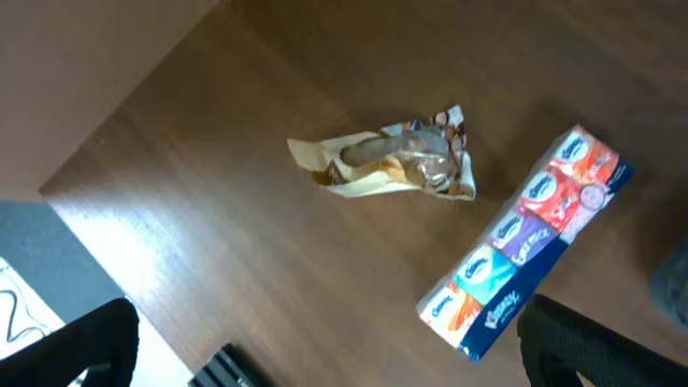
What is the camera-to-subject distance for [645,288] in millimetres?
392

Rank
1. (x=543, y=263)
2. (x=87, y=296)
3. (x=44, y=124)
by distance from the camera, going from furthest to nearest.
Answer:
(x=87, y=296), (x=44, y=124), (x=543, y=263)

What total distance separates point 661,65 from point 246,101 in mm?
528

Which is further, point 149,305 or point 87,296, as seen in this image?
point 87,296

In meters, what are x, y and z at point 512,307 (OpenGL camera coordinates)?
(0.169, -0.115, -0.351)

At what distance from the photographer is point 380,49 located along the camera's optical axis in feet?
1.54

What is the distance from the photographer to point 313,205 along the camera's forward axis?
1.478 feet

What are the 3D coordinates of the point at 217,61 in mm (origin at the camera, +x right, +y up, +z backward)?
(-181, 189, -495)

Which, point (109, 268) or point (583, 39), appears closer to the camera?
point (583, 39)

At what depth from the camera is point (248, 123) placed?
477mm

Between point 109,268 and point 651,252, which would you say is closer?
point 651,252

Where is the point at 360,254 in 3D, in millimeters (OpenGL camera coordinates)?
(20, -74, -435)

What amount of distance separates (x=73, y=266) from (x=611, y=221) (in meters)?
1.73

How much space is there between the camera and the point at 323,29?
0.48 metres

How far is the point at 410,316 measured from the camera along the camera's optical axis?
1.373ft

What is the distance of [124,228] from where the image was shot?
18.81 inches

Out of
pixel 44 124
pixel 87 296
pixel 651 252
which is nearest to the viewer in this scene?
pixel 651 252

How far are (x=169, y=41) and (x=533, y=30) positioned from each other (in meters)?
0.50

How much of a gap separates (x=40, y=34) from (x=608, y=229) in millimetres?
667

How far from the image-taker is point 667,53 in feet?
1.40

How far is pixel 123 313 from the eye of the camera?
0.275 feet

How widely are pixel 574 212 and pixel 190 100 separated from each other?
497mm

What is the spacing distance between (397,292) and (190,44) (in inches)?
17.74
